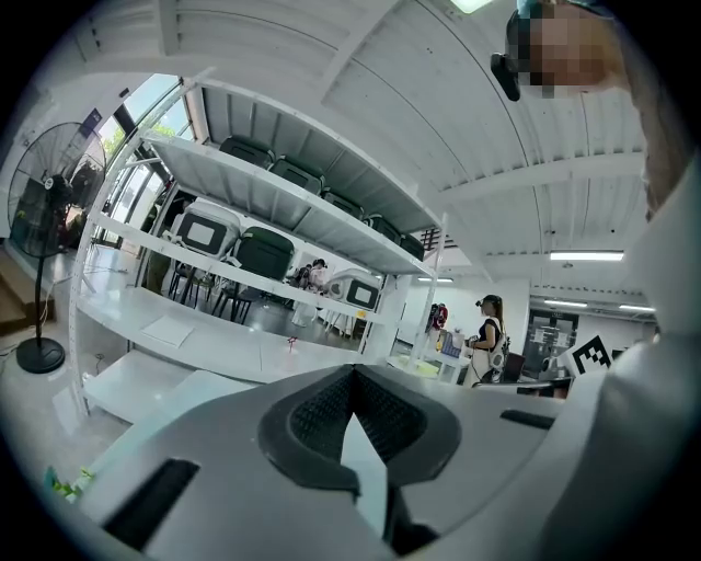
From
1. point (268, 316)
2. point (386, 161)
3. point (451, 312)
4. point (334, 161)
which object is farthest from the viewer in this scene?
point (451, 312)

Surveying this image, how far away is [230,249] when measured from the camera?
0.692 m

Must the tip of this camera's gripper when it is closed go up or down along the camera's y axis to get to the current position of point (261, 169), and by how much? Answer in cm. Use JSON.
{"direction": "up", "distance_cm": 53.7}

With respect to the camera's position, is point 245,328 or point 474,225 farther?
point 474,225

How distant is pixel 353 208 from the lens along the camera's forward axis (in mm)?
974

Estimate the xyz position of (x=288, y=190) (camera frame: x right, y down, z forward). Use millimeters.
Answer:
(-275, -401, 648)

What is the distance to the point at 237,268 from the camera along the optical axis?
565mm

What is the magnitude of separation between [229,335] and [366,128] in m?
2.293

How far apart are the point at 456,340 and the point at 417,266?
1659 mm

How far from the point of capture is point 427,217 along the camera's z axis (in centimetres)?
119.2

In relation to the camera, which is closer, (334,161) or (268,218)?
(334,161)

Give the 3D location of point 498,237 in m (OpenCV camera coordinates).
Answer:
(2.740, -0.817, 2.413)

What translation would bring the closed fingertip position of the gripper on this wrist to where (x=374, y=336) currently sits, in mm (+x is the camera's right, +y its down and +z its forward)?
(224, 513, 1507)

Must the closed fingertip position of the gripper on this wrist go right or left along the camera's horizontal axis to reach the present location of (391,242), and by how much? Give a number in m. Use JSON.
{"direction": "right", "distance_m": 0.232}

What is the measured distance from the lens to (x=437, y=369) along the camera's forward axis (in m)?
1.395

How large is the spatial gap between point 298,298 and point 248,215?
2.921ft

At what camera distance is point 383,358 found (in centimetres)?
148.9

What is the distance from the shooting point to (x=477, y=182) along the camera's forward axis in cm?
161.8

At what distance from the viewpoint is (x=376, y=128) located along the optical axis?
1.485m

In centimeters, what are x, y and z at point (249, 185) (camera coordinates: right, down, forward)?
(-53.9, -50.6, 72.2)

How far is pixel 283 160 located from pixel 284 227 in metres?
0.559

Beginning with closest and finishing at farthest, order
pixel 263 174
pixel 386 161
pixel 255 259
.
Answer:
pixel 263 174 < pixel 255 259 < pixel 386 161

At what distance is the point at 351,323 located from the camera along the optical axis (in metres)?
3.793

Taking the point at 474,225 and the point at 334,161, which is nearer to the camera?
the point at 334,161

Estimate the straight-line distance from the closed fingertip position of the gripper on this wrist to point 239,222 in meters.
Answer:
0.916

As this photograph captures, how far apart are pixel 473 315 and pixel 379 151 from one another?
448.3 cm

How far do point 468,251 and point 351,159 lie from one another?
2949 millimetres
